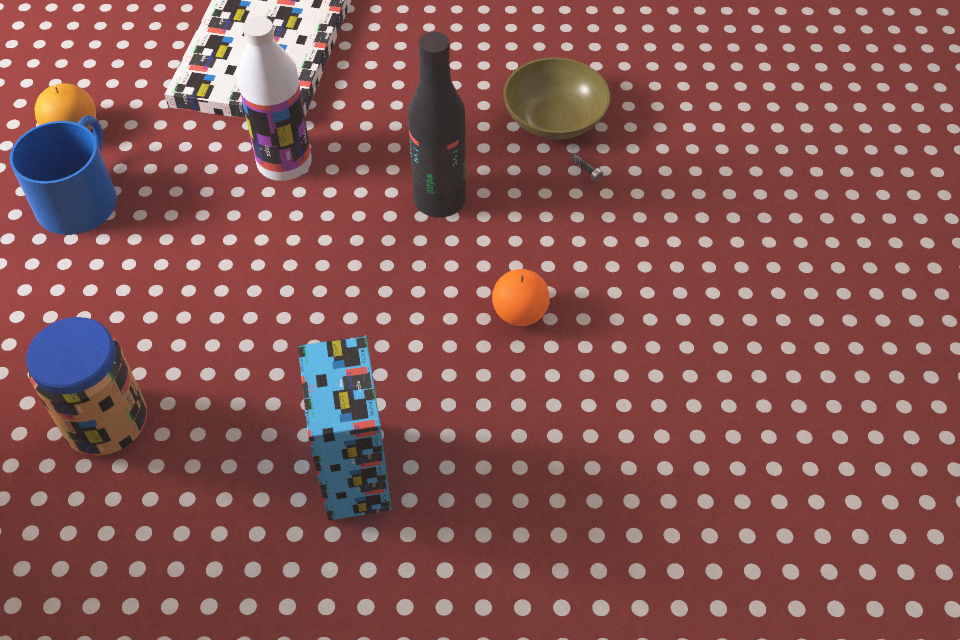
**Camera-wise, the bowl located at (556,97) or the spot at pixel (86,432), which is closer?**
The spot at pixel (86,432)

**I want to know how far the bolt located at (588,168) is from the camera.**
133 centimetres

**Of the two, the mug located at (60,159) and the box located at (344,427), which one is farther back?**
The mug

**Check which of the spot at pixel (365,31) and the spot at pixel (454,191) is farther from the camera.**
The spot at pixel (365,31)

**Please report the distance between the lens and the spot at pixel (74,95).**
132 centimetres

